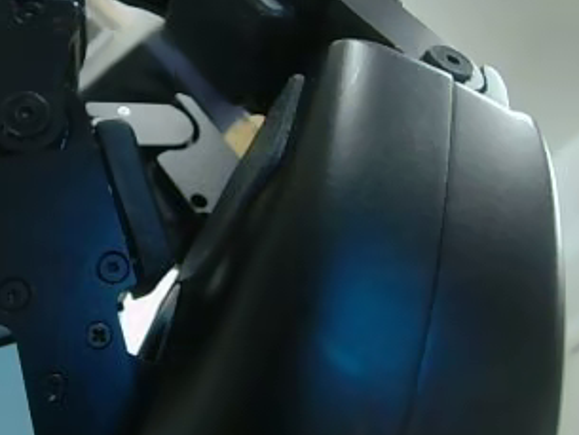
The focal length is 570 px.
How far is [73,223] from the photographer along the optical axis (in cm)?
7.5

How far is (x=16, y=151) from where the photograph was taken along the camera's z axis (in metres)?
0.072

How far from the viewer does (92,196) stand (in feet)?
0.248

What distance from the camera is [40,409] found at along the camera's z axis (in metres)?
0.072

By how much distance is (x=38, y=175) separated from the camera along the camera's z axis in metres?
0.073

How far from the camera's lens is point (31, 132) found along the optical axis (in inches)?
2.87

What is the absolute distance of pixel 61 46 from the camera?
0.074 metres

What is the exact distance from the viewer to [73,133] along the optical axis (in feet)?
0.247

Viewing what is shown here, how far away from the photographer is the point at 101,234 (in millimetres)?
76
